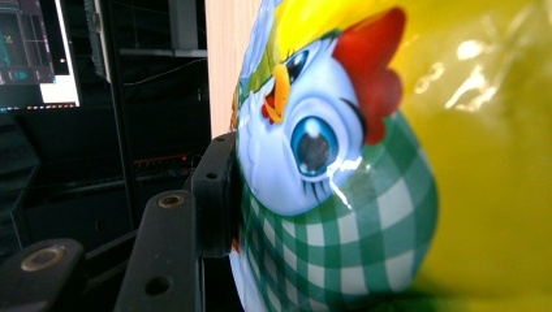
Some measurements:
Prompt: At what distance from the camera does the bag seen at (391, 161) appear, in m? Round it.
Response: 0.05 m, roughly.

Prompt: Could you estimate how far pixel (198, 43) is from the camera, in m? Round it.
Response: I'd estimate 1.54 m.

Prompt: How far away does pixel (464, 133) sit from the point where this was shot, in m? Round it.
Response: Depth: 0.04 m.

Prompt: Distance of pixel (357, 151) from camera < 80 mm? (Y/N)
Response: Y

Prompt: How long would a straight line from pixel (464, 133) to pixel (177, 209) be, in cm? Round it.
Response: About 7 cm apart.

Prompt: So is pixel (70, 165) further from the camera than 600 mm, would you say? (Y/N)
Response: Y

